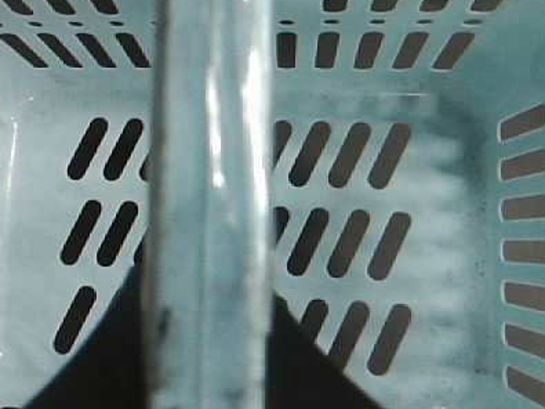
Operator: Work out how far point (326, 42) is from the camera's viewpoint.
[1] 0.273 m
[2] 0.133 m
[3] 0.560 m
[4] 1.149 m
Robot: 1
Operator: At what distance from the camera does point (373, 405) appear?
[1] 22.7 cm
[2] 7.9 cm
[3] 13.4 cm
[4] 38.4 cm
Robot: 2
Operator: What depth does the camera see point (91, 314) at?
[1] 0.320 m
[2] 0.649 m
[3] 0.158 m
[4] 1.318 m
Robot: 1
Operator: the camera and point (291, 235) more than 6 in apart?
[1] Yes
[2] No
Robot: 1
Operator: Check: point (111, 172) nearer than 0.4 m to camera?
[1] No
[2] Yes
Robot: 2
